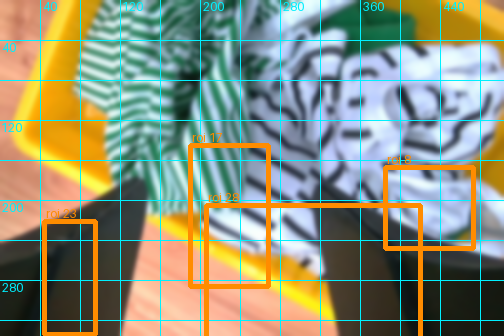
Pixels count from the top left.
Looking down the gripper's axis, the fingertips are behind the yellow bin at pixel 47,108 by 4.9 in.
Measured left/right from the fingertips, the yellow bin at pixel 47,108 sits 5.8 in to the left.
